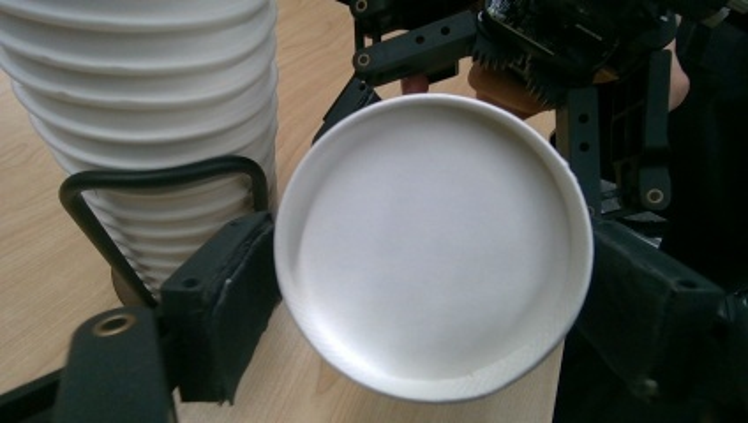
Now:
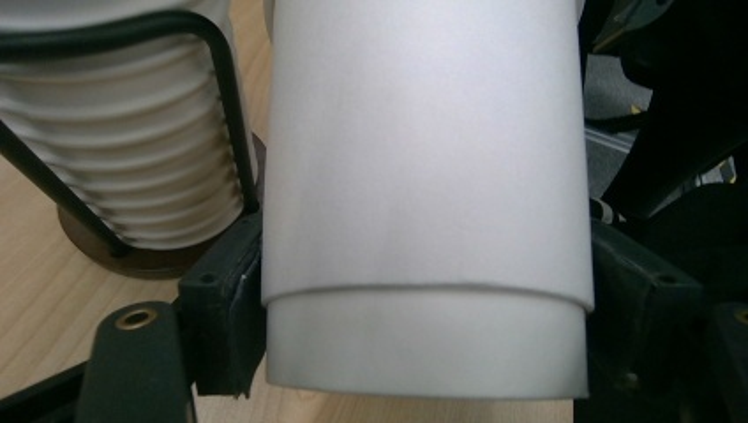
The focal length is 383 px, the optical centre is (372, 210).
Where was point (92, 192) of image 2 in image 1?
[144, 263]
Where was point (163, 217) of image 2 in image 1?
hidden
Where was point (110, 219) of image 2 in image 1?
[151, 283]
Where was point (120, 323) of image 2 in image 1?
on the gripper
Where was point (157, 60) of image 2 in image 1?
[213, 185]
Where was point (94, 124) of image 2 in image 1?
[159, 221]
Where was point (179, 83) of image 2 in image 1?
[225, 198]
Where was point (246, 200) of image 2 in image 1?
hidden
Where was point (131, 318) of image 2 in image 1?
on the gripper
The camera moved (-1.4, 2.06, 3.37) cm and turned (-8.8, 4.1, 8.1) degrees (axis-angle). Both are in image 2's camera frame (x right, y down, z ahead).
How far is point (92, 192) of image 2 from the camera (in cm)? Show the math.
Same point in image 1: (144, 263)
Lens distortion: small
With the camera's turn undone = (144, 263) rotated by (8.8, -4.1, -8.1) degrees = (115, 239)
Shift in y = 239 - 192 = 47 px
Pixels from centre = 239 - 210 = 29 px
Depth = (focal length * move down - pixels from centre * move ahead) / shift = (383 * 2.06 - 29 * 3.37) / 47 = (788.98 - 97.73) / 47 = 691.25 / 47 = 14.7 cm
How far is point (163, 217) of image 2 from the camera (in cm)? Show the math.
Same point in image 1: hidden, so can't triangulate
Estimated depth ≈ 16.2 cm
